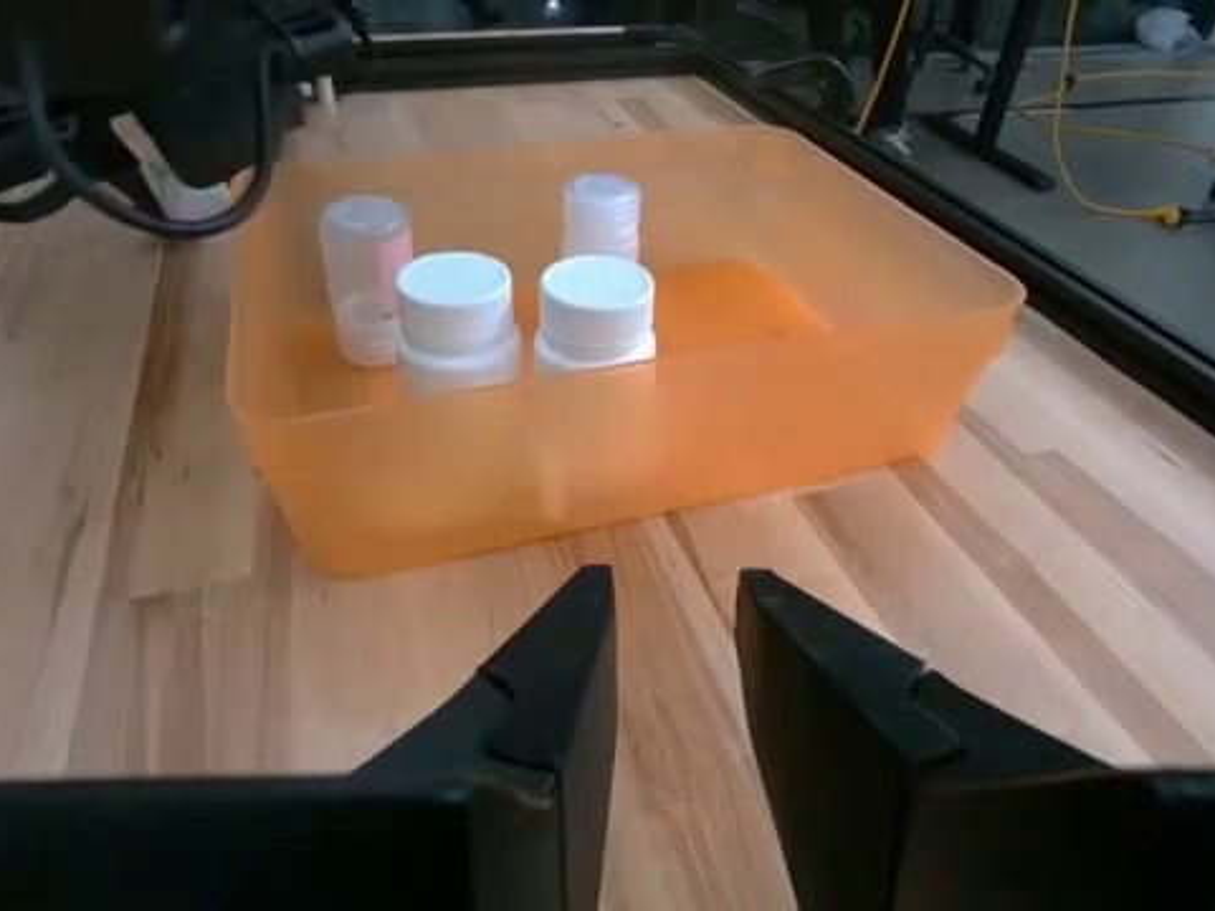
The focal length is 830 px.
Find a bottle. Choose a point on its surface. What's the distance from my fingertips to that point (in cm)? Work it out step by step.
Where the fingertips would meet: pixel (686, 600), depth ≈ 10.9 cm
Bottle: pixel (456, 317), depth ≈ 24.4 cm
Forward = object depth − fingertip depth = 24.4 − 10.9 = 13.5 cm
Right of the fingertips ≈ -5.5 cm
Down from the fingertips ≈ -6.1 cm
Straight-line distance = √(forward² + right² + down²) = √(13.5² + (-5.5)² + (-6.1)²) = 15.8 cm
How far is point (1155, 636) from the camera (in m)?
0.25
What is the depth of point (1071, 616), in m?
0.25
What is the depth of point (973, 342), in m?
0.27
